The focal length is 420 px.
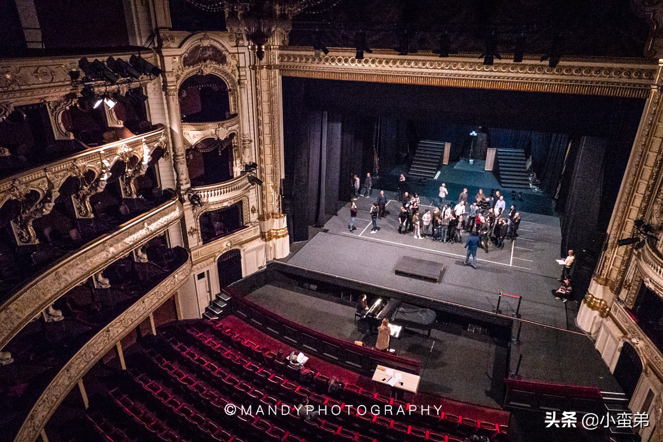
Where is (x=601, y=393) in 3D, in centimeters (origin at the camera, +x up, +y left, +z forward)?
(-447, -701, 1101)

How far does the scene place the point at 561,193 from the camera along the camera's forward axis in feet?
66.2

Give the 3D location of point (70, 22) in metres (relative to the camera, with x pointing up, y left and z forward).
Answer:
(4.98, 6.57, 10.63)

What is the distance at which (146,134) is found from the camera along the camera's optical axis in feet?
38.1

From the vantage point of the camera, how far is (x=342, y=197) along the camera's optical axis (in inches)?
834

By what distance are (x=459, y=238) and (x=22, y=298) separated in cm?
1496

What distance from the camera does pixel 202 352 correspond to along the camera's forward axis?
1346 cm

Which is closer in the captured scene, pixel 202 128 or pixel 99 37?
pixel 99 37

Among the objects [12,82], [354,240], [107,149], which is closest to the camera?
[12,82]

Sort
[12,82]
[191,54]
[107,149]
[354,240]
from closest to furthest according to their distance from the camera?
1. [12,82]
2. [107,149]
3. [191,54]
4. [354,240]

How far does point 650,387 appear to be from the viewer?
1010 centimetres

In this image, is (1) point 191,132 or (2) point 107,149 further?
(1) point 191,132

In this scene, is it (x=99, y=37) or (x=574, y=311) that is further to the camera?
(x=574, y=311)

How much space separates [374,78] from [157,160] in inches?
287

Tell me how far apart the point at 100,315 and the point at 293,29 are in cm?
1056

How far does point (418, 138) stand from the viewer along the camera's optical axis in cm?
2739

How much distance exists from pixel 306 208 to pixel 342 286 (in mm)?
3832

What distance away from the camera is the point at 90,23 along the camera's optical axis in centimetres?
1098

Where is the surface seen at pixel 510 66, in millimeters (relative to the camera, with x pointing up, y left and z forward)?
(4456, -5169, 12211)

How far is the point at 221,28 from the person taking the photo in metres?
13.8

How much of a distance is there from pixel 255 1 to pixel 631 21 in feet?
30.2

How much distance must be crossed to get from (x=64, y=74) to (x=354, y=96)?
873 centimetres

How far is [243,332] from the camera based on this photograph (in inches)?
582
